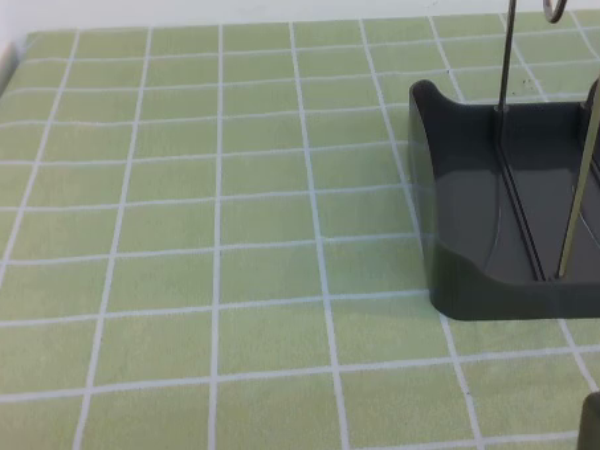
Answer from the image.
Pick the nearer of the point at (462, 140) and the point at (507, 361). Reply in plain English.
From the camera's viewpoint, the closer of the point at (462, 140) and the point at (507, 361) is the point at (507, 361).
Pick the nearer of the point at (588, 81) and the point at (517, 226). Reply in plain English.
From the camera's viewpoint, the closer of the point at (588, 81) and the point at (517, 226) is the point at (517, 226).
Compute the depth of the point at (45, 205) in camera coordinates. Reply in plain English.
The camera sees the point at (45, 205) at a depth of 43.2 centimeters.
Distance from the point at (517, 226) to the point at (462, 140)? Reply in plain English.
Taking depth into account, the point at (462, 140) and the point at (517, 226) are 8.0 centimeters apart.
Depth reading at the point at (428, 176)? Reply in plain English.
The distance between the lens and the point at (428, 176) is 39.4 centimeters.
Depth of the point at (506, 224) from the viewer? Reply in plain English.
From the viewpoint of this photo, the point at (506, 224) is 40.5 centimeters away.
Using depth, how far is the point at (588, 81) from the point at (428, 176)? Reply in plain English.
The real-world distance between the point at (588, 81) and the point at (428, 176) is approximately 18.3 centimeters.
